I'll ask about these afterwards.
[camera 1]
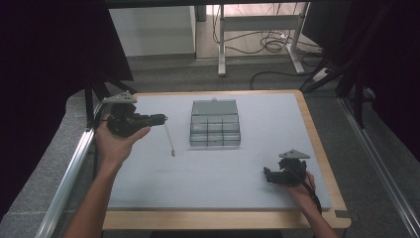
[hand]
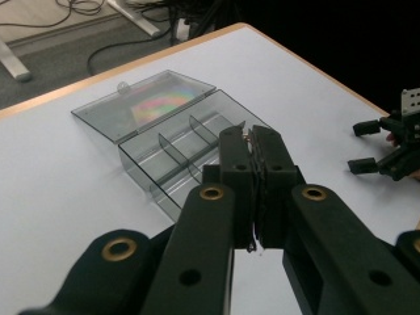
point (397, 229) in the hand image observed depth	38.1 centimetres
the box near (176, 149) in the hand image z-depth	38.3 centimetres
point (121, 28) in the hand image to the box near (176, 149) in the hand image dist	169.1 centimetres
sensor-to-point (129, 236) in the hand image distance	6.5 centimetres
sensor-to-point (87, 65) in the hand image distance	152.2 centimetres
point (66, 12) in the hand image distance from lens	180.8 centimetres
